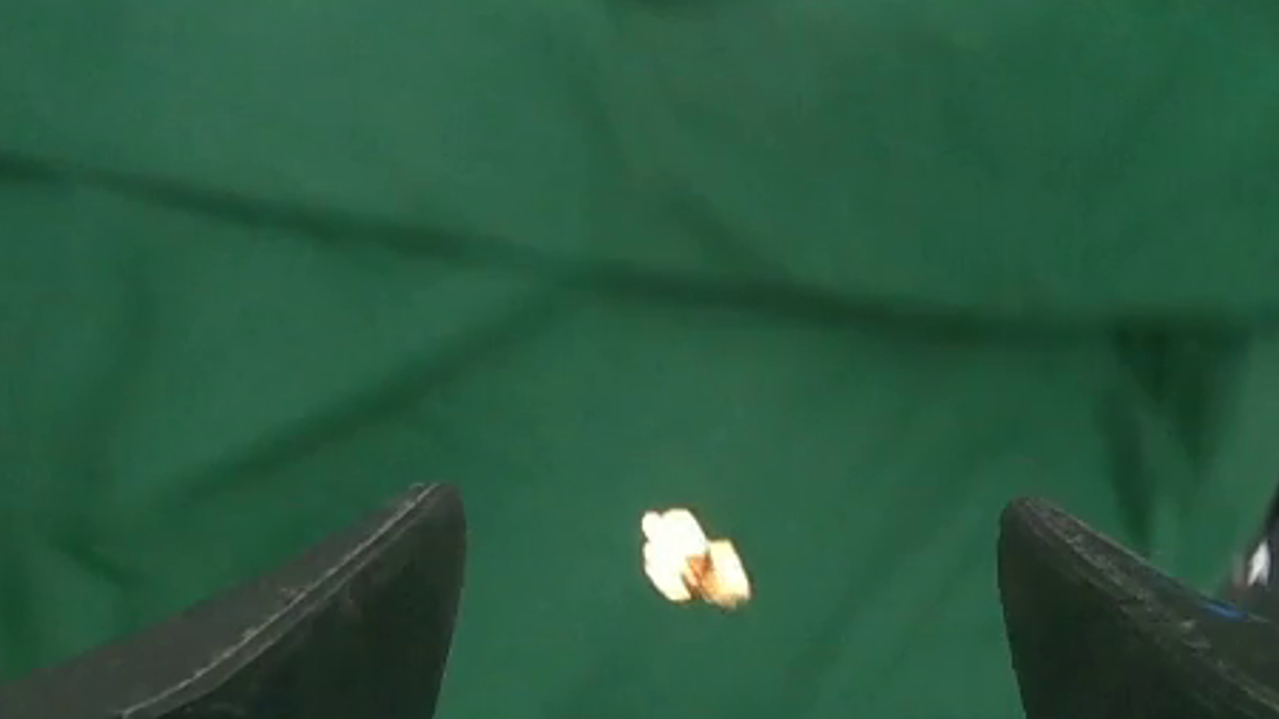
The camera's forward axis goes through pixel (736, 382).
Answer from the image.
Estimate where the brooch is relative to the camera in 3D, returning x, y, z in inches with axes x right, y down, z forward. -0.5, 1.9, 12.3
